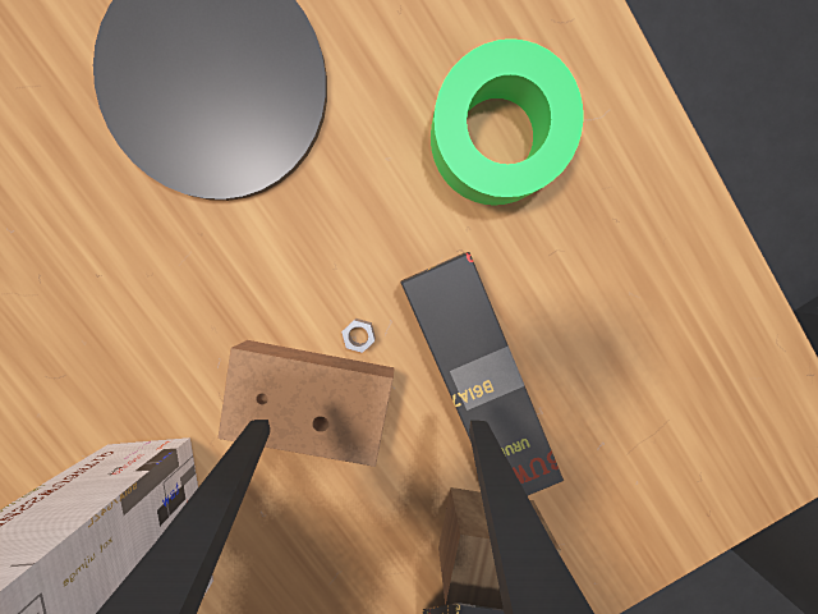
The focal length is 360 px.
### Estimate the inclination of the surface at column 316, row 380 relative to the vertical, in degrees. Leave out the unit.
90

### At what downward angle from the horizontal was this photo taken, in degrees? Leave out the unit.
83

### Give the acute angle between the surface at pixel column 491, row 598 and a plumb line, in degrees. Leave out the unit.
90

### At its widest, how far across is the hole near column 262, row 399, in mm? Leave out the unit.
5

